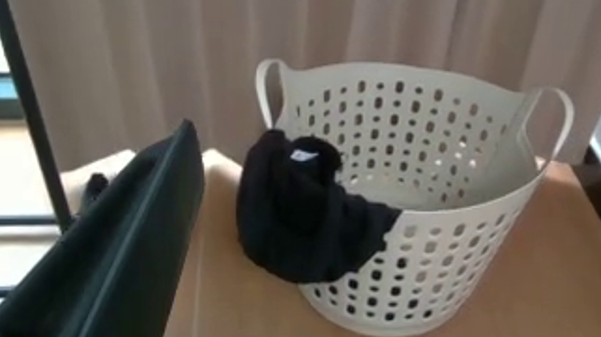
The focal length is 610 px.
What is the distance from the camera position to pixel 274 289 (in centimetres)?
104.5

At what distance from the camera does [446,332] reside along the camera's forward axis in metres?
0.99

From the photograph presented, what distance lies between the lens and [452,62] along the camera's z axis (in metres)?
1.09

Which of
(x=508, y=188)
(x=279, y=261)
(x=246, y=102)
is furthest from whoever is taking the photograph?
(x=246, y=102)

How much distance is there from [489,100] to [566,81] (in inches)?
11.91

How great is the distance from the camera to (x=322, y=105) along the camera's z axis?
3.338ft

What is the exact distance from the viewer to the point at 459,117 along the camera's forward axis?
1032 mm

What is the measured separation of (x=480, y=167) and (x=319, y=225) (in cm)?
40.6

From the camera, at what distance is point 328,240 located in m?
0.75

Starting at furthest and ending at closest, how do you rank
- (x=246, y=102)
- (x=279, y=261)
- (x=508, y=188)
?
(x=246, y=102) → (x=508, y=188) → (x=279, y=261)

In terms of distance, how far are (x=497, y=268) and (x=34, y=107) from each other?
80.7 cm

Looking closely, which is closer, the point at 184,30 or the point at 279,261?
the point at 279,261

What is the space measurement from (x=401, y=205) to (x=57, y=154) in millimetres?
644

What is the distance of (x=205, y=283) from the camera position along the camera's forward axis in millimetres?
1051

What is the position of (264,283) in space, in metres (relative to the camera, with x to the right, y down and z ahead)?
(-0.057, 0.198, 1.052)

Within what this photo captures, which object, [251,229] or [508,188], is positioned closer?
[251,229]

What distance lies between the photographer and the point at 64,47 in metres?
1.07

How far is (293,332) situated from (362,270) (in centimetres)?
20.9

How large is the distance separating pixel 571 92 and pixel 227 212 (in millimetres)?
736

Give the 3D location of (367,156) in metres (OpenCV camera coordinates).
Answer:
(0.128, -0.022, 1.117)

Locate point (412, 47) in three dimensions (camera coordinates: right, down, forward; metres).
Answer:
(0.201, -0.213, 1.055)

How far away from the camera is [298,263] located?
782mm
